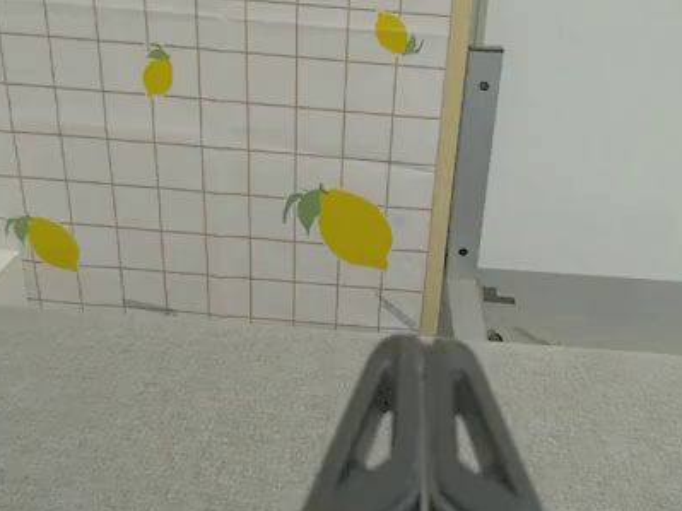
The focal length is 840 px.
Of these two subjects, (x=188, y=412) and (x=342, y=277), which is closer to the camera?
(x=188, y=412)

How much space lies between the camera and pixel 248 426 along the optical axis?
1.068 feet

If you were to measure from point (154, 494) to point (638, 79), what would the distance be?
0.83m

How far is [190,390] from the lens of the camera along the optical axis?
346mm

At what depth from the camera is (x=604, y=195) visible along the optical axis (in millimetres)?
1022

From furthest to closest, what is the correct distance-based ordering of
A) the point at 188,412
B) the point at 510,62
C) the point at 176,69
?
the point at 510,62 → the point at 176,69 → the point at 188,412

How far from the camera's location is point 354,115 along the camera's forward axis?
0.84m

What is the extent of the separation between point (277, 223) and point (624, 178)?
0.43 meters

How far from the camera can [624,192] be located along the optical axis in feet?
3.34

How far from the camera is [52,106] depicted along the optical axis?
34.42 inches

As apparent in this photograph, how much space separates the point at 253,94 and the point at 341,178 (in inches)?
4.78

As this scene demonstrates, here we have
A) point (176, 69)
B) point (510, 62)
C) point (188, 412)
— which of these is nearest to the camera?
point (188, 412)

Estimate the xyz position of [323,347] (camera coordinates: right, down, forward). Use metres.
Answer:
(-0.007, 0.042, 0.381)

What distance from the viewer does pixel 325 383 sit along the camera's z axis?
35.5 centimetres

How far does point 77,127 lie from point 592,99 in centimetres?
57.3

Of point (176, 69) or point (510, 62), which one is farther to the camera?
point (510, 62)

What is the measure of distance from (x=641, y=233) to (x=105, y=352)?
827mm

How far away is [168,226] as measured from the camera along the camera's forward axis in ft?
3.02

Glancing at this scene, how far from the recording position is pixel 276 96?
0.84 m

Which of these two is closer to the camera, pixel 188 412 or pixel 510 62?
pixel 188 412

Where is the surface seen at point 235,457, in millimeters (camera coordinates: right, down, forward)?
(-38, 74, 307)

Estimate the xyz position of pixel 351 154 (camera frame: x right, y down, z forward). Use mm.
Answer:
(12, -102, 863)

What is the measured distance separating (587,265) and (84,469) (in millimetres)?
873
